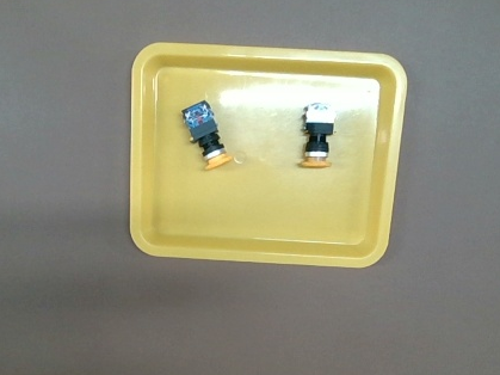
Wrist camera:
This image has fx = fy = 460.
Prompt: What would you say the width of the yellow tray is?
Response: Probably around 13.0 inches.

